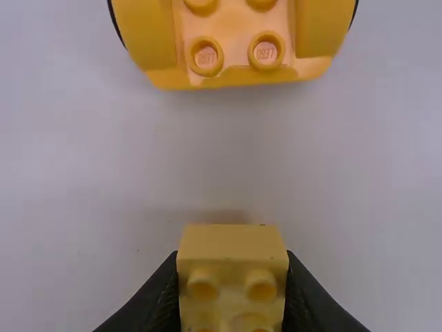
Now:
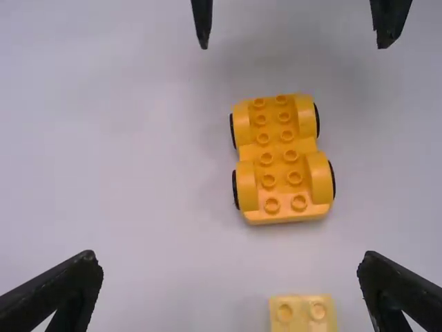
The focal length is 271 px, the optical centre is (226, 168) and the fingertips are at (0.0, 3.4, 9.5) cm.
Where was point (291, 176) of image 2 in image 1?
out of view
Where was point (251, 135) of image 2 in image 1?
out of view
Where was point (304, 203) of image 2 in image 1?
[278, 54]
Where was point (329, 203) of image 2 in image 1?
[332, 54]
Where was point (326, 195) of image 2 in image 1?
[329, 36]
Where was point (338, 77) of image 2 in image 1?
out of view
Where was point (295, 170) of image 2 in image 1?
out of view
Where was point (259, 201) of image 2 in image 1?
[178, 45]
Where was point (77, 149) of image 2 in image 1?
out of view
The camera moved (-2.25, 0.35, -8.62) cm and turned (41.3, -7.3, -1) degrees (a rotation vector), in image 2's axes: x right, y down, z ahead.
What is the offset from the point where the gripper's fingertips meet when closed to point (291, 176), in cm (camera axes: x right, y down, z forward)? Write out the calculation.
Match in image 1: out of view, so can't triangulate
Depth by eye: about 16.7 cm
Right of the camera = (x - centre x) * depth / focal length = (291 - 226) * 16.7 / 271 = 4.0 cm
Down from the camera = (y - centre y) * depth / focal length = (176 - 168) * 16.7 / 271 = 0.5 cm
From the fingertips = (right, down, depth) - fingertips = (4.0, 0.5, 16.7) - (0.0, 3.4, 9.5) = (4.0, -2.9, 7.2) cm
Between the fingers? no
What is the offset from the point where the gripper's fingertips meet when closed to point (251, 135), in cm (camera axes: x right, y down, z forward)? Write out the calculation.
Match in image 1: out of view, so can't triangulate
Depth by eye: about 18.8 cm
Right of the camera = (x - centre x) * depth / focal length = (251 - 226) * 18.8 / 271 = 1.7 cm
Down from the camera = (y - centre y) * depth / focal length = (135 - 168) * 18.8 / 271 = -2.3 cm
From the fingertips = (right, down, depth) - fingertips = (1.7, -2.3, 18.8) - (0.0, 3.4, 9.5) = (1.7, -5.7, 9.3) cm
Between the fingers? no
